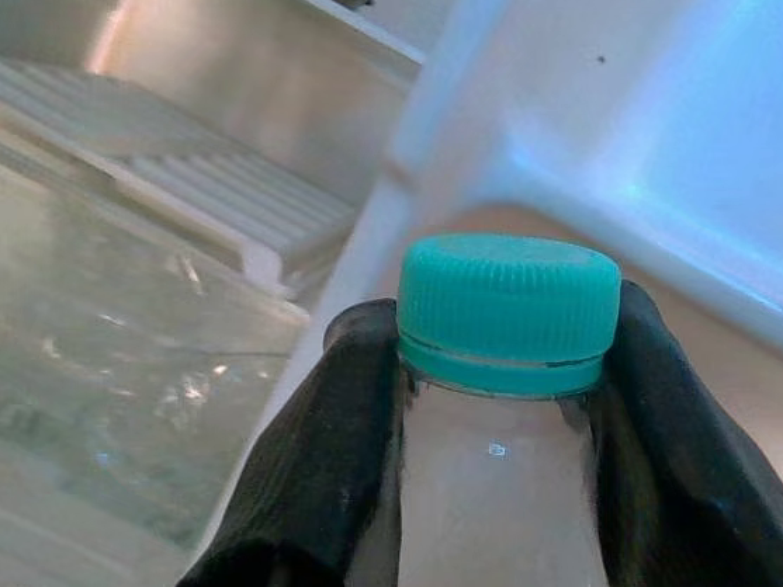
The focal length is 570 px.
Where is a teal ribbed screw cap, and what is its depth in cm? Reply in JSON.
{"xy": [506, 315], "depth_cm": 6.8}
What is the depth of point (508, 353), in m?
0.069
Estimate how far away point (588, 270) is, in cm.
7.2
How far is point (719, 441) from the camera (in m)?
0.061
